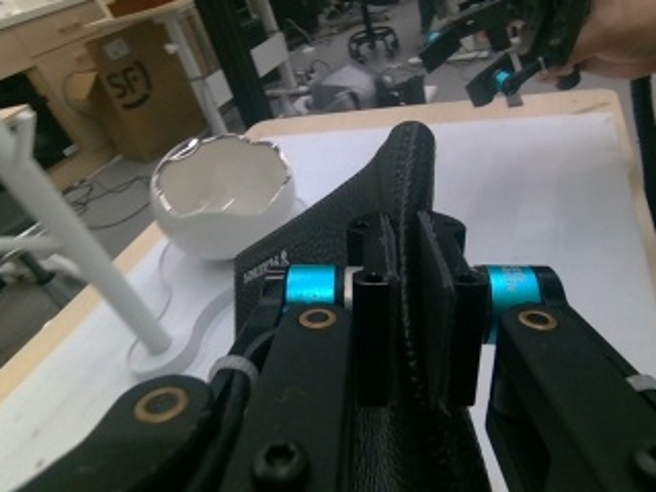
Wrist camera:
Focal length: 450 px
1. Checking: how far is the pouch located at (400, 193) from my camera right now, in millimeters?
124 millimeters.
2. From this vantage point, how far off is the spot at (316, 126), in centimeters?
73.6 centimeters.
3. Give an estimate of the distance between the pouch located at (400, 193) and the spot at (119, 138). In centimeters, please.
281.1 centimeters.
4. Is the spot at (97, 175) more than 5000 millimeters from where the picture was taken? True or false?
False.
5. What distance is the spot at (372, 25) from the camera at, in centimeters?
322.7 centimeters.
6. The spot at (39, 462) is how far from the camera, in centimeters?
34.3 centimeters.
